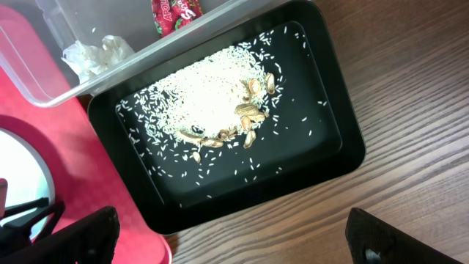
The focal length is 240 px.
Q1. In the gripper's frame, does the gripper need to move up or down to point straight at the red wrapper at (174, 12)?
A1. Go up.

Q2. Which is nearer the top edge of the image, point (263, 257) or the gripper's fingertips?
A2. The gripper's fingertips are closer to the top edge than point (263, 257).

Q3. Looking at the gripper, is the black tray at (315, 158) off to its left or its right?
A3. Right!

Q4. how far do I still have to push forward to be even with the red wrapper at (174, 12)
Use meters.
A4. 0.217 meters from the fingertips.

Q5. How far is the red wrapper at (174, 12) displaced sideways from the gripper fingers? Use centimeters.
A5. It comes to 6.4 centimeters left.

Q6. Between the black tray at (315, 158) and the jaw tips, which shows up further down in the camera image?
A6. In the camera image, the jaw tips appear further down.

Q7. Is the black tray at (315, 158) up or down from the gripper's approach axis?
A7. It's down.

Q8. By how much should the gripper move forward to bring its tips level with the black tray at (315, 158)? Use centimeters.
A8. Roughly 18.4 centimeters ahead of the tips.

